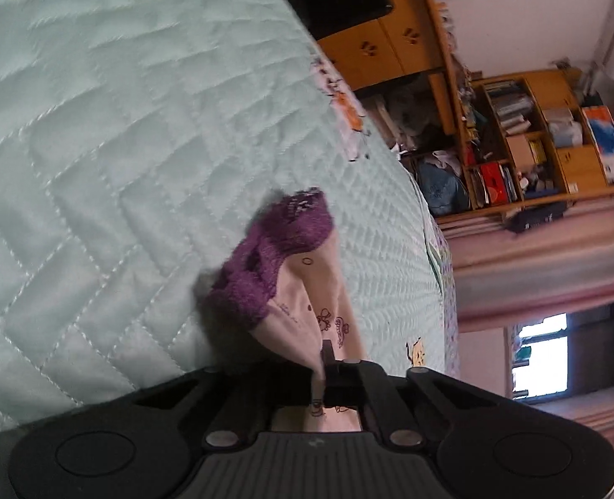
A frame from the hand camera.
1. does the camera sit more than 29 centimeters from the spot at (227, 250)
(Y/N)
N.
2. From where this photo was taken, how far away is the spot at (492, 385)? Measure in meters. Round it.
2.02 meters.
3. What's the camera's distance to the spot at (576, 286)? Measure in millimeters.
1670 millimeters.
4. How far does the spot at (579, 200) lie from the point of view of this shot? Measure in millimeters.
1569 millimeters.
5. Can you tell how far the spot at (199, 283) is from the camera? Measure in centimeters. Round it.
11 centimeters.
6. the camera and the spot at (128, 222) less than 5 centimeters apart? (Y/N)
N.
